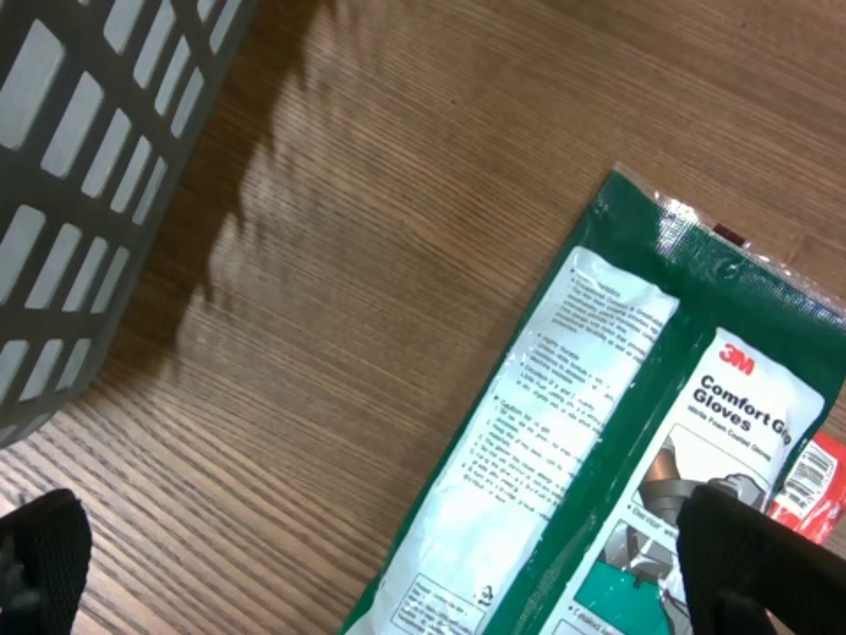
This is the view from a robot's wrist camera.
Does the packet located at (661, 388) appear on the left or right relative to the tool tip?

Right.

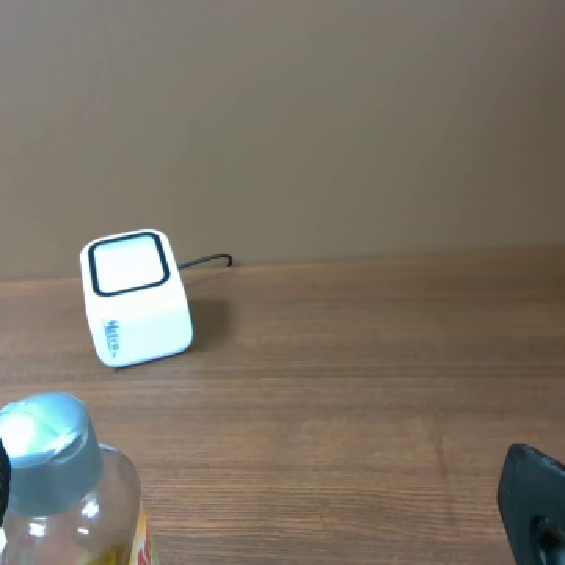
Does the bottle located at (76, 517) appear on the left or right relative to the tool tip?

Left.

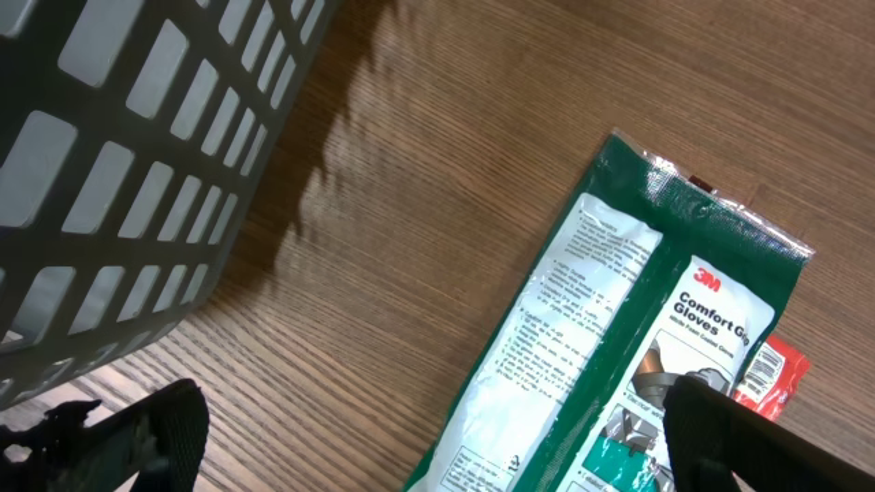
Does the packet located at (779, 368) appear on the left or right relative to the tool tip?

Right.

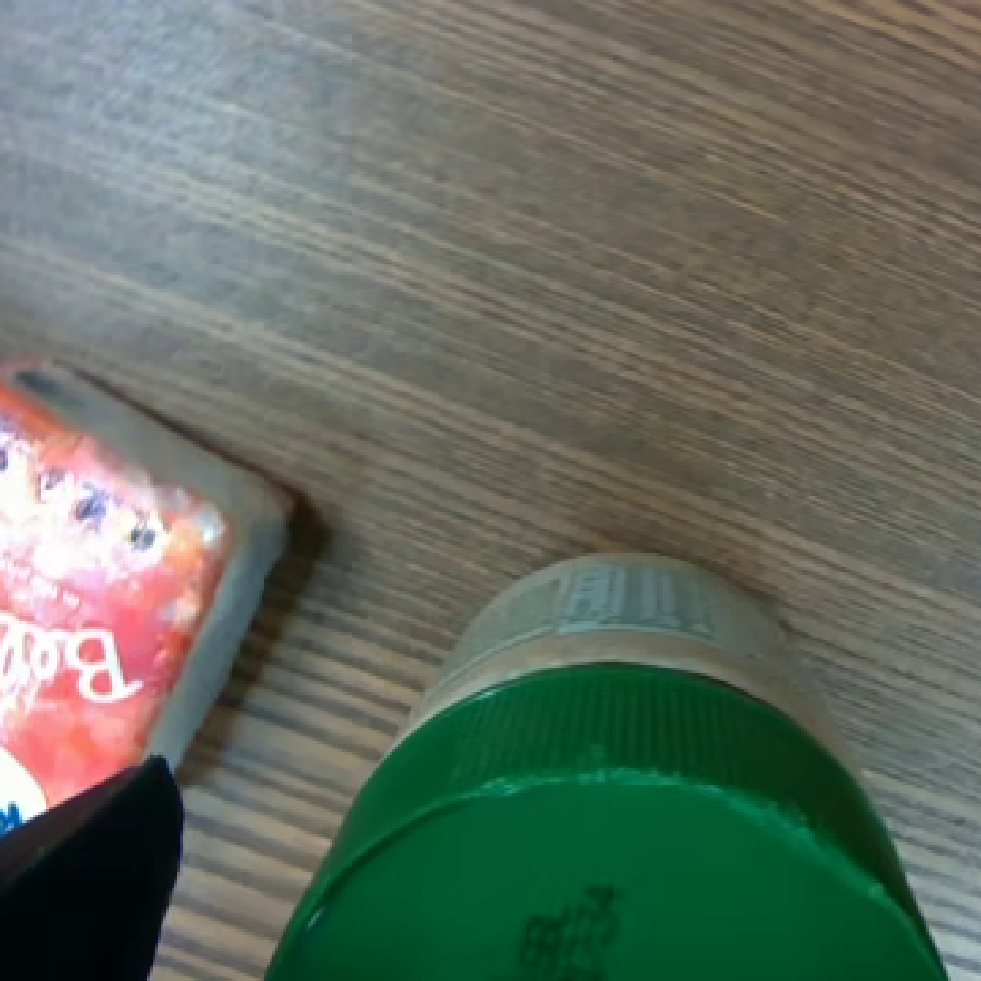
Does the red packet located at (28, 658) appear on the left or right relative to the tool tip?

Left.

